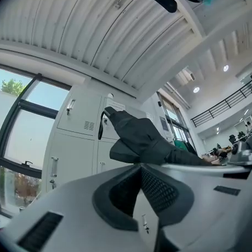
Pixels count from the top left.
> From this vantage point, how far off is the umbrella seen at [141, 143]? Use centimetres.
About 13.0 centimetres.
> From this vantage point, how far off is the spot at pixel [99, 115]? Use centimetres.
About 69.2 centimetres.
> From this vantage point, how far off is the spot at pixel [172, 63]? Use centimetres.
About 114.5 centimetres.
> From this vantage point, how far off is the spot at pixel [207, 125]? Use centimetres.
About 403.9 centimetres.
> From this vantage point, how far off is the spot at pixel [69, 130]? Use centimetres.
About 51.1 centimetres.
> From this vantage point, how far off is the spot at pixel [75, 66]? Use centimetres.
About 118.7 centimetres.
